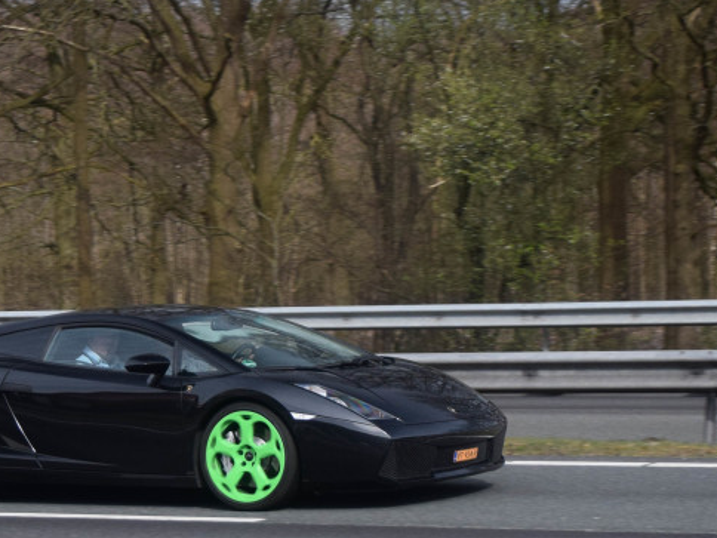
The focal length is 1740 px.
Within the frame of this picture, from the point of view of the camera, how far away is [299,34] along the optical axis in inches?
1294

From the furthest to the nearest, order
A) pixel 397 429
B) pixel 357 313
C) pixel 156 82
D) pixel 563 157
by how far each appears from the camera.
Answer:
pixel 156 82, pixel 563 157, pixel 357 313, pixel 397 429

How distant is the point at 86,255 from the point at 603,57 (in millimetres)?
12069

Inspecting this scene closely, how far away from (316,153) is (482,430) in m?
25.4

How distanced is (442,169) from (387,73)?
312 inches

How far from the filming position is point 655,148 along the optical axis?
28.9 m

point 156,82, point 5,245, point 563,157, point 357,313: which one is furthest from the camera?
point 5,245

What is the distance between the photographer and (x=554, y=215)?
85.8ft

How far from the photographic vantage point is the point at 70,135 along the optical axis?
3250 cm

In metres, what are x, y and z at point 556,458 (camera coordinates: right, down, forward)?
(1.56, 1.49, 13.63)

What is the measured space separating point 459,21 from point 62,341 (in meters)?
16.3

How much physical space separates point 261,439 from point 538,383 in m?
5.55

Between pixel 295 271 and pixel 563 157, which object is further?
pixel 295 271

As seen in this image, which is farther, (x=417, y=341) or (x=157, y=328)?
(x=417, y=341)

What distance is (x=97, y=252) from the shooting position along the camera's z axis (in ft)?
139

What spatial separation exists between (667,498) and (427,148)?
15437 millimetres

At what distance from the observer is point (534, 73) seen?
2629 centimetres

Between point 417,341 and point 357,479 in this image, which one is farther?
point 417,341

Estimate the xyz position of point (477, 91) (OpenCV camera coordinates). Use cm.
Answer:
(176, -262, 2612)

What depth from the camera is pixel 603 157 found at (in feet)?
88.2

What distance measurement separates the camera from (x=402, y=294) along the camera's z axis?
23013 millimetres

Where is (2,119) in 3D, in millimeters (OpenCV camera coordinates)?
(-6628, -2773, 32462)

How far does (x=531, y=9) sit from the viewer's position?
26.2 meters
